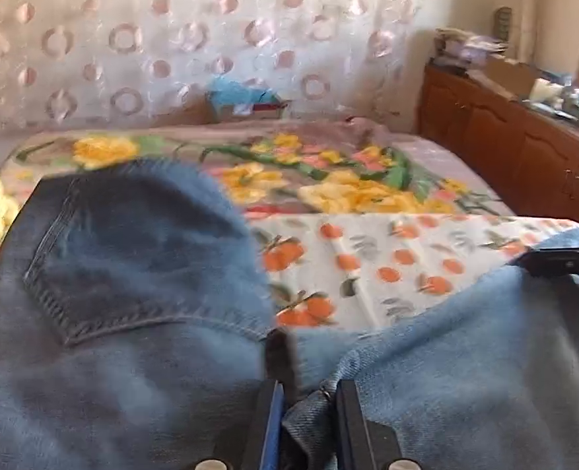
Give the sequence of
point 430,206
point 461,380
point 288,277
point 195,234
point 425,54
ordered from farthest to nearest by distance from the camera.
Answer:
point 425,54 → point 430,206 → point 288,277 → point 195,234 → point 461,380

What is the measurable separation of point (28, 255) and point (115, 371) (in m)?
0.12

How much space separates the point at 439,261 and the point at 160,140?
3.268 feet

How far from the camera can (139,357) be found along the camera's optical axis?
0.478 feet

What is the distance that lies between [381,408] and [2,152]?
7.026ft

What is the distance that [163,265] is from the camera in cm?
20.5

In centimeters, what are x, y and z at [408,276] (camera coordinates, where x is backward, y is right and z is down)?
(-30.9, 9.3, 3.1)

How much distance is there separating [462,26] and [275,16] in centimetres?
105.3

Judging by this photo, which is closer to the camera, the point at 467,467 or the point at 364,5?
the point at 467,467

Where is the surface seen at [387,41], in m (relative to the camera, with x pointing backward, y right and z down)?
(-1.885, 0.484, -1.011)

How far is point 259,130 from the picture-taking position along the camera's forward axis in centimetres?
127.1

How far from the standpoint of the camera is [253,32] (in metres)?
1.75

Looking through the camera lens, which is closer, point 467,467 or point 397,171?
point 467,467

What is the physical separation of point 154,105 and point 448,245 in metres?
1.75

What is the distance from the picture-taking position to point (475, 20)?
1.94 metres

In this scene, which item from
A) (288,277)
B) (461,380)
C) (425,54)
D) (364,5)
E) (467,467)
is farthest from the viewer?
(425,54)

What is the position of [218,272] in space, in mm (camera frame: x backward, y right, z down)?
(-202, -36, 19)

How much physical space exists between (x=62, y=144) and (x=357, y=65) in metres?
1.46

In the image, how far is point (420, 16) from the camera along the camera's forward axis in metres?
1.86

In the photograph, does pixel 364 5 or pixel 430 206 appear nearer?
pixel 430 206

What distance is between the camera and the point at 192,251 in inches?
8.54

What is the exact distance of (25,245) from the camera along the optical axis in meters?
0.21

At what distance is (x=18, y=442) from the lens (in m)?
0.10
